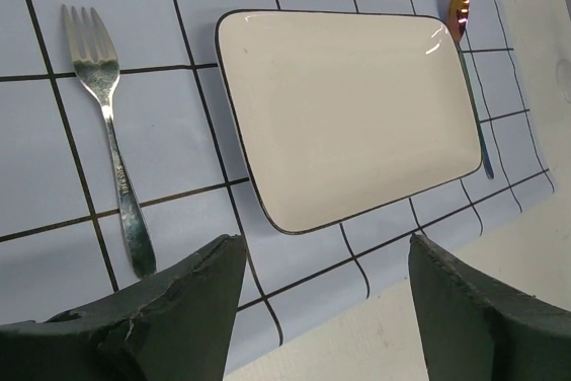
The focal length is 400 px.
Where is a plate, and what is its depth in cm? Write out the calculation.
Position in the image: (351, 108)
Endpoints: (326, 13), (378, 206)
Size in the image = sqrt((378 - 326)^2 + (206 - 13)^2) = 200 px
Physical size: about 15.4 cm
Depth = focal length * physical size / size in the image = 400 * 15.4 / 200 = 30.8 cm
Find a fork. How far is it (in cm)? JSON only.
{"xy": [93, 53], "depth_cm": 22.9}
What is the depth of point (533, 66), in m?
0.54
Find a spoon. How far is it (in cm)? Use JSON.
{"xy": [460, 0], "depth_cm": 41.8}
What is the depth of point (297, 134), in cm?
29.6
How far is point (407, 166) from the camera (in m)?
0.36
